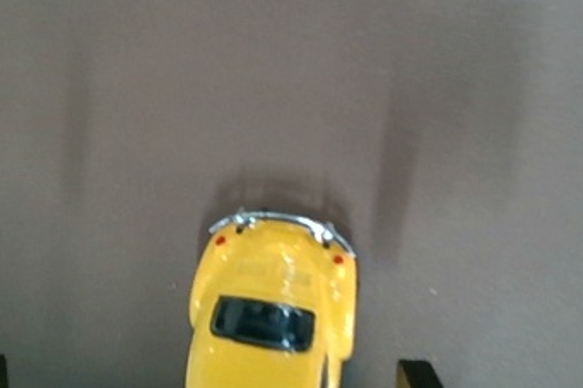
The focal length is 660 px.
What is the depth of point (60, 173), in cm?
20.6
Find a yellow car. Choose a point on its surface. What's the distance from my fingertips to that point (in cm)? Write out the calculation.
Where the fingertips would meet: at (208, 375), depth ~ 16.4 cm
Yellow car: at (276, 281), depth ~ 17.3 cm
Ahead = object depth - fingertip depth = 17.3 - 16.4 = 0.9 cm
Right of the fingertips ~ 1.7 cm
Down from the fingertips ~ -2.1 cm
Distance = sqrt(ahead**2 + right**2 + down**2) = sqrt(0.9**2 + 1.7**2 + (-2.1)**2) = 2.8 cm
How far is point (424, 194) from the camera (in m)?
0.18
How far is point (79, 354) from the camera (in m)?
0.21
